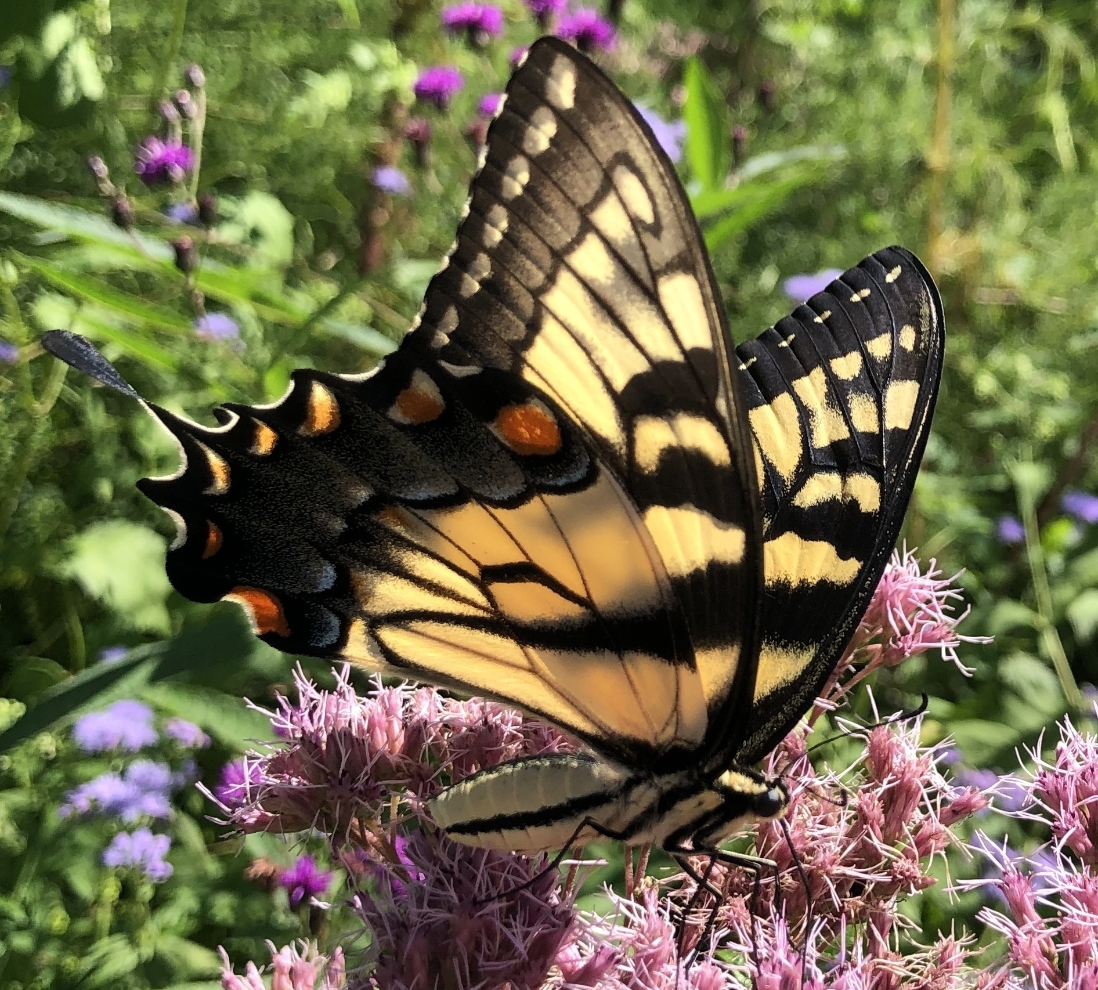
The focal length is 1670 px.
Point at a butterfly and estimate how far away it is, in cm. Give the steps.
Location: (580, 486)
Opposite edges: (184, 592), (935, 381)
Apparent span = √((935 − 184)² + (592 − 381)²) = 780 px
Actual span ≈ 6.0 cm
Depth = focal length × actual span / apparent span = 1670 × 6.0 / 780 = 12.8 cm
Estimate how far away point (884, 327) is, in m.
0.136
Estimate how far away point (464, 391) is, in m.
0.127
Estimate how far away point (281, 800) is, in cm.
13.6
